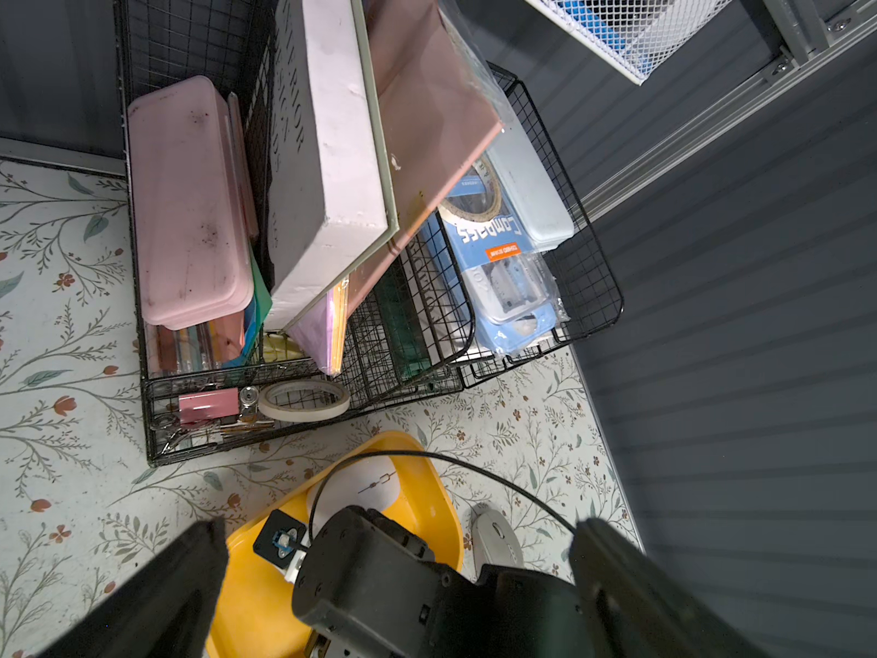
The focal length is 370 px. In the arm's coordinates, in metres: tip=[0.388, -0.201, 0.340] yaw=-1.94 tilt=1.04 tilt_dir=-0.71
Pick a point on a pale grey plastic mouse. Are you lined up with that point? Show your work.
Pale grey plastic mouse: at (498, 549)
Going straight down, the gripper lands at: (223, 537)
Error right in the image ≈ 0.316 m
Error up in the image ≈ -0.014 m
Image right, in the arm's axes = (cos(yaw), sin(yaw)) = (cos(-1.94), sin(-1.94)) = (-0.361, -0.933)
Image up, in the arm's axes = (-sin(yaw), cos(yaw)) = (0.933, -0.361)
Move = error right × image right + error up × image up = 0.316 × (-0.361, -0.933) + (-0.014) × (0.933, -0.361) = (-0.127, -0.290) m
New position = tip + move = (0.388, -0.201) + (-0.127, -0.290) = (0.261, -0.491) m
Distance to move = √((-0.127)² + (-0.290)²) = 0.317 m
Lined up (within 0.02 m)? 0.317 ≥ 0.02, so no
